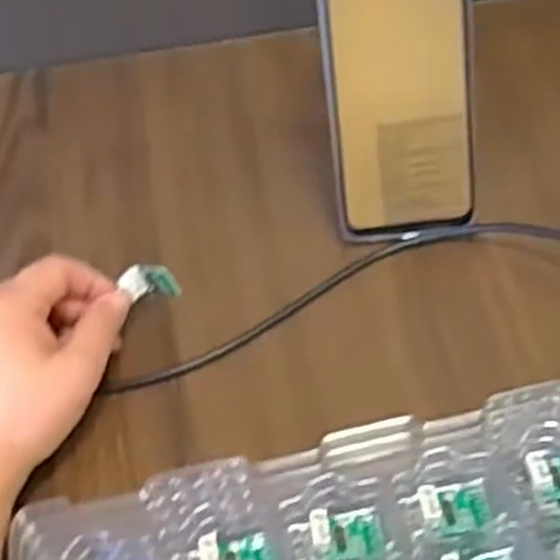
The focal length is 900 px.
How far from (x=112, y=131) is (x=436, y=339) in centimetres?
25.2

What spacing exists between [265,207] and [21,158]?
6.16 inches

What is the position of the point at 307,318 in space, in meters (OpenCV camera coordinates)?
(0.014, 0.020, 0.464)

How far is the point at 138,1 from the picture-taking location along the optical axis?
72.4 centimetres

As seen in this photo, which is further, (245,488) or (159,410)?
(159,410)

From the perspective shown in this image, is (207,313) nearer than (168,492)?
No

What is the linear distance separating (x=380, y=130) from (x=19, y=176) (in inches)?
8.78

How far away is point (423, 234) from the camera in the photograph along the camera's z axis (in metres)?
0.49

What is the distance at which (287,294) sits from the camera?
478 millimetres

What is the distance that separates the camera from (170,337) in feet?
1.51

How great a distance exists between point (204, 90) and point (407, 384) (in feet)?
0.86

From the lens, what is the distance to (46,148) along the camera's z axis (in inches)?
22.15

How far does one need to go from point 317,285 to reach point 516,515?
17.6 cm

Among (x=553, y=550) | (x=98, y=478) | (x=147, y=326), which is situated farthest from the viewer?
(x=147, y=326)

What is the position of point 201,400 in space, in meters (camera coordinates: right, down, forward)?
(-0.037, 0.058, 0.439)

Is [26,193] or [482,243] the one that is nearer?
[482,243]

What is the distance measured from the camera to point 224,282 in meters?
0.48

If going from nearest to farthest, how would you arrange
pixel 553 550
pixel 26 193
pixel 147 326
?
pixel 553 550 < pixel 147 326 < pixel 26 193

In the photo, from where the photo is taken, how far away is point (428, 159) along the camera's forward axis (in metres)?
0.47

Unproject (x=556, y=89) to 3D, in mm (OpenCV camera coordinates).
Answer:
(172, -119, 546)

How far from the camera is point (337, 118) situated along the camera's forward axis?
463 millimetres

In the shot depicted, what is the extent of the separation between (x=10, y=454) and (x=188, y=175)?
216 mm

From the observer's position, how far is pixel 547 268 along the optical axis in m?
0.47
